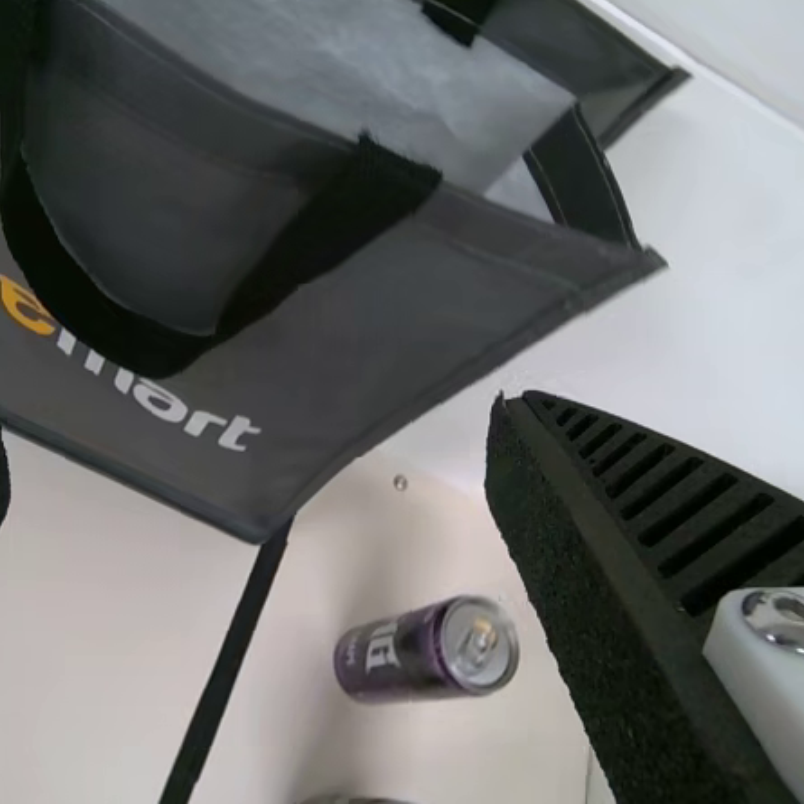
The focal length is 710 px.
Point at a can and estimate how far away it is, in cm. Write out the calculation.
Location: (450, 649)
Opposite edges: (422, 609), (430, 699)
Span in the image = √((430 - 422)² + (699 - 609)²) = 90 px
Actual span ≈ 5.6 cm
Depth = focal length · actual span / span in the image = 710 · 5.6 / 90 = 44.2 cm
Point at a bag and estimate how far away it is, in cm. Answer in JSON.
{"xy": [217, 289], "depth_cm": 27.0}
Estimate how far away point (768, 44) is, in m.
0.44
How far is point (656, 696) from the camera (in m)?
0.06
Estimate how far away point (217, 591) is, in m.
0.53
